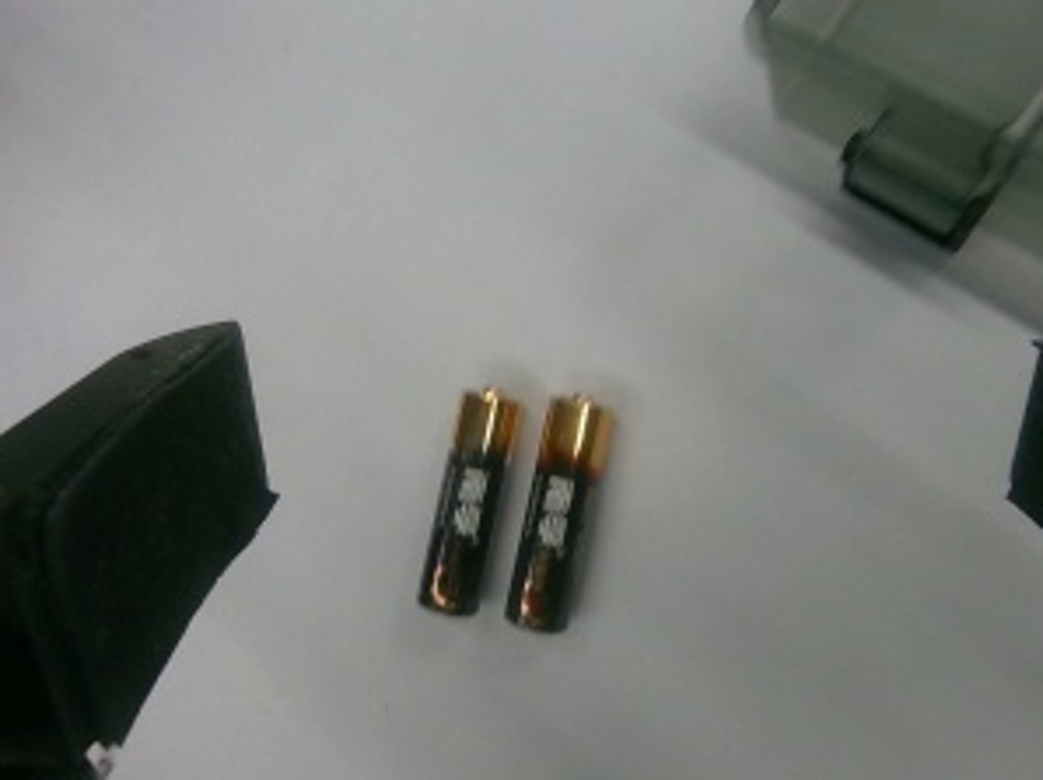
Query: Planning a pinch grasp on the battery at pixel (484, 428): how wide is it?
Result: about 12 millimetres
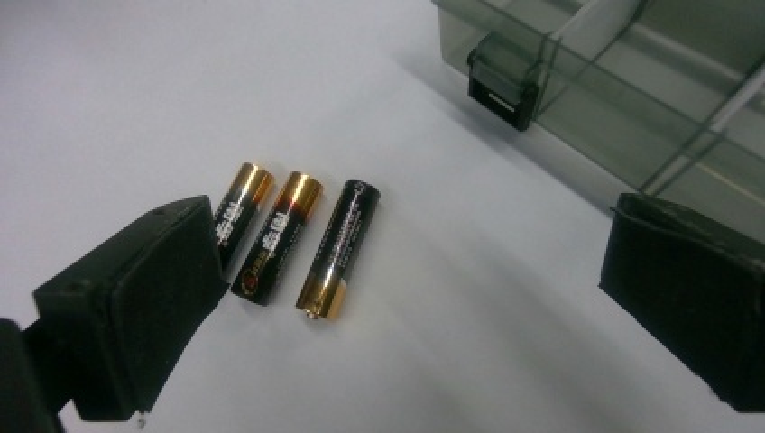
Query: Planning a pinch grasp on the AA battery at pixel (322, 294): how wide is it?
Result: about 12 millimetres
